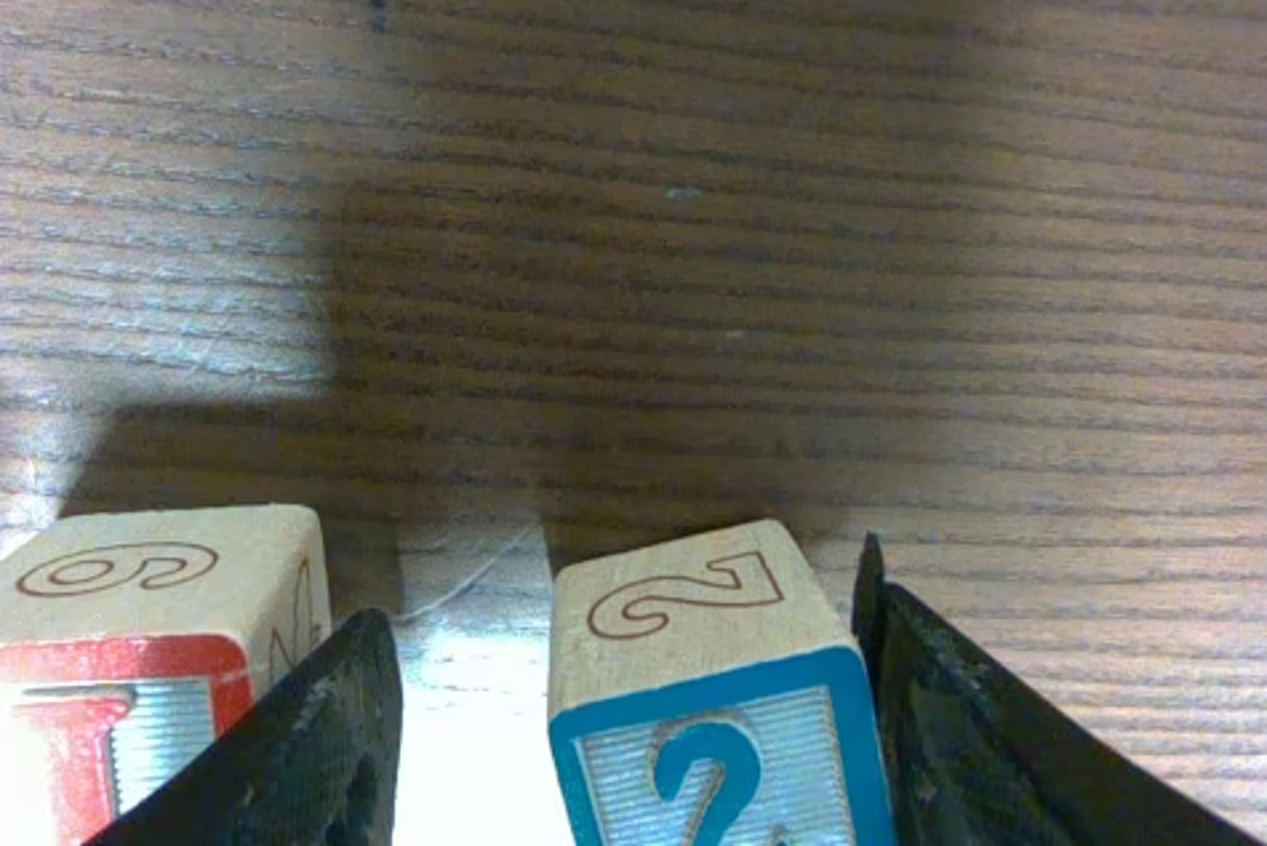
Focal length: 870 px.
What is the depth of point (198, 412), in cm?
9.8
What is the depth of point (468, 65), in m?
0.094
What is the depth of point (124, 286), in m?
0.094
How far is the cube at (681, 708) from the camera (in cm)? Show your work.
True size ≈ 2.8 cm
Edges: (551, 733), (863, 675)
Size in pixels = √((863 − 551)² + (733 − 675)²) = 317 px
Distance from the camera = focal length × true size ÷ size in pixels = 870 × 2.8 ÷ 317 = 7.7 cm
